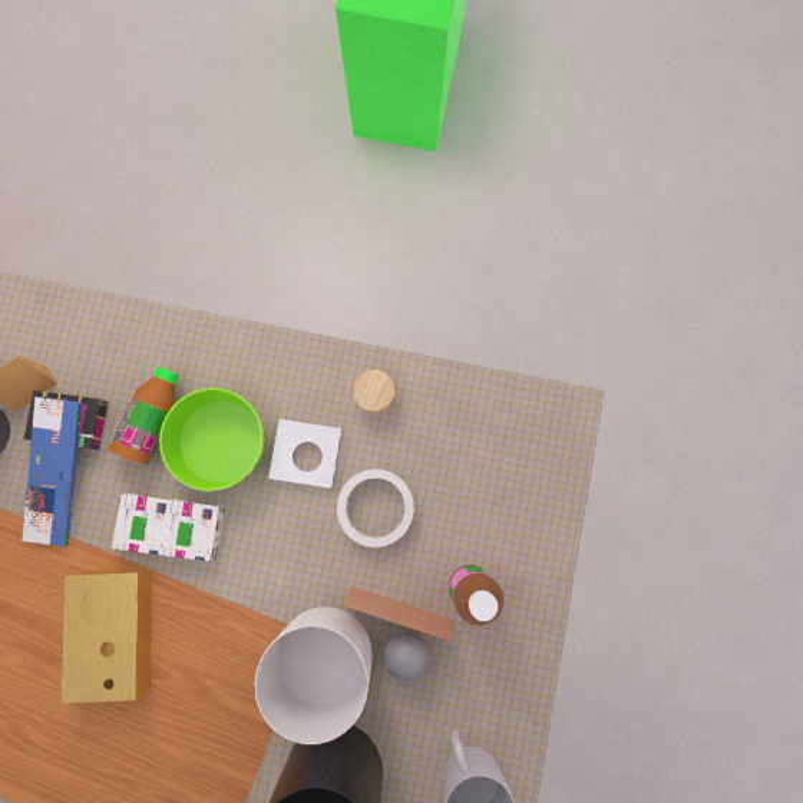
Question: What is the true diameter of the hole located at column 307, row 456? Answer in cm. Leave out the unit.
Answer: 3.9

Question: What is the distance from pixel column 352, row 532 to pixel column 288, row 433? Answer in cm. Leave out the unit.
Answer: 15.3

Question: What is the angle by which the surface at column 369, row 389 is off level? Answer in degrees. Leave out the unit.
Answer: 0

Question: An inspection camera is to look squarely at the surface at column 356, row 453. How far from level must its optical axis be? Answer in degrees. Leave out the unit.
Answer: 90

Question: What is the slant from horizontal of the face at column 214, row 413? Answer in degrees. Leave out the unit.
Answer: 0

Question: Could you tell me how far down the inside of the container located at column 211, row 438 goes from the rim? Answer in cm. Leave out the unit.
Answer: 4.6

